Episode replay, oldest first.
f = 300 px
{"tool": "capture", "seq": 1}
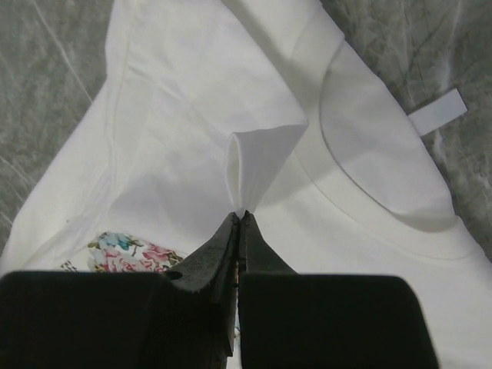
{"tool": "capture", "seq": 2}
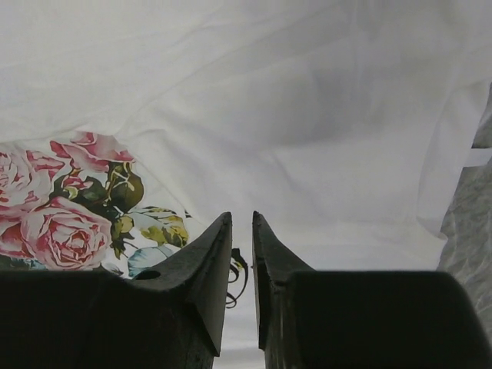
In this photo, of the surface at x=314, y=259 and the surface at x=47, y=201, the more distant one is the surface at x=314, y=259.
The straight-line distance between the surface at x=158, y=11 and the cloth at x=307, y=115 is 0.103 metres.
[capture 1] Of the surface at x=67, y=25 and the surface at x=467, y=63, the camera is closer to the surface at x=467, y=63.
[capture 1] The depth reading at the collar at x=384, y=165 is 0.193 metres.
